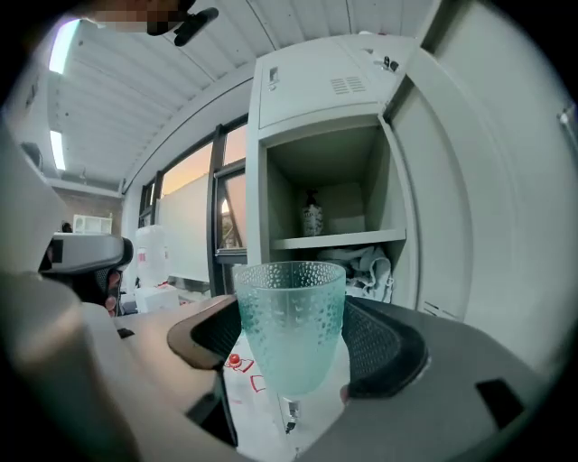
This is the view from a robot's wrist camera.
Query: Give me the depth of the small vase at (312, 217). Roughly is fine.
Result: It's about 44 cm away.
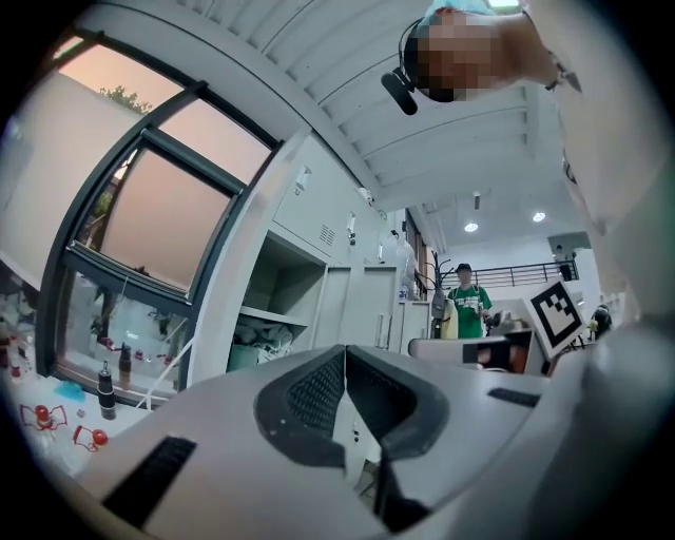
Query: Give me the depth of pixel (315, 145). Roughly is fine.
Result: It's about 57 cm away.
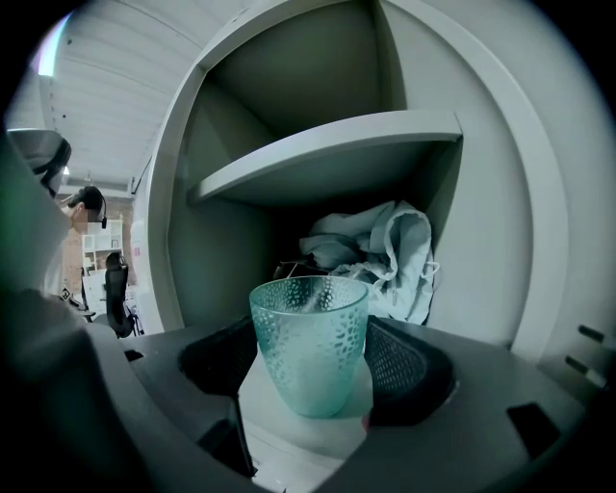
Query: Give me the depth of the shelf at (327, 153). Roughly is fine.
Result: It's about 10 cm away.
